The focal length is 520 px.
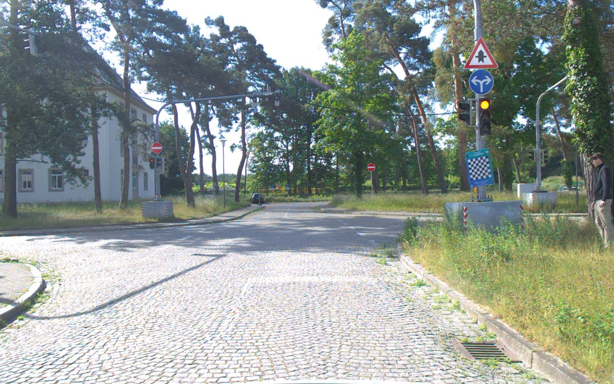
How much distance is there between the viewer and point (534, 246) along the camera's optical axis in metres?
8.75

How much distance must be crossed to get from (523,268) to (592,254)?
1754 millimetres

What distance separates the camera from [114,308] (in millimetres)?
7406

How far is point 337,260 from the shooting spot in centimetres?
1141

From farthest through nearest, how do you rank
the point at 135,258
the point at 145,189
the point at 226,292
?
the point at 145,189 > the point at 135,258 > the point at 226,292

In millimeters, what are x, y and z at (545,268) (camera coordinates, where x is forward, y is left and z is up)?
(7334, -3318, -1082)

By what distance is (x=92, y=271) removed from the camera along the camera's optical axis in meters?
11.5

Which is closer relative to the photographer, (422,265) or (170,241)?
(422,265)

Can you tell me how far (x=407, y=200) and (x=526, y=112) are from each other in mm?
13926

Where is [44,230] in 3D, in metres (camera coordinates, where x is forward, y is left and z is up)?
(23.56, 12.22, -1.83)

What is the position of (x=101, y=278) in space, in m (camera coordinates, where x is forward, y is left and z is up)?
(10.54, 4.29, -1.75)

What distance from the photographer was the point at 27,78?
30.7 meters

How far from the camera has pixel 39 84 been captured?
26595 mm

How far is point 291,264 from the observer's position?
1082 centimetres

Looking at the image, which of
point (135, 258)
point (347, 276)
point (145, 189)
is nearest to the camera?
point (347, 276)

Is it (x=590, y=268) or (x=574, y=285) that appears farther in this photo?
(x=590, y=268)

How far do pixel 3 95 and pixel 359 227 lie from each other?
690 inches

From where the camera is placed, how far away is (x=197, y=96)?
3220 cm

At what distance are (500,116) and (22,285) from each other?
39.3 meters

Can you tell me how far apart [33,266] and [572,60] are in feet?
48.0

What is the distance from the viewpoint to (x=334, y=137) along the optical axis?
4506 cm

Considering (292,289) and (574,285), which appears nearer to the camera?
(574,285)

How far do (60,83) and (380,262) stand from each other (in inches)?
971
